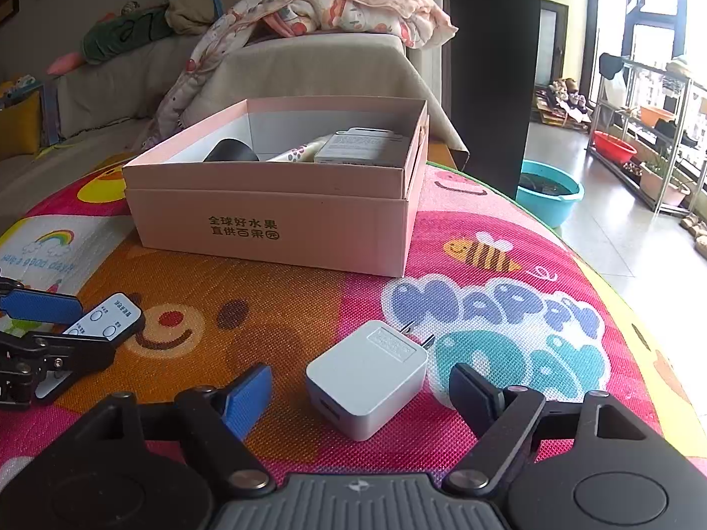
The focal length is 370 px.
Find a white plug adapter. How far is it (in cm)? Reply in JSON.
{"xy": [368, 385], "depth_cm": 13.6}
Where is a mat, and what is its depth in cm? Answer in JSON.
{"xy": [528, 264], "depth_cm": 23.3}
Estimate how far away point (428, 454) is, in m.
0.134
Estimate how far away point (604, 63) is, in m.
1.734
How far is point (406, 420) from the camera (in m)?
0.147
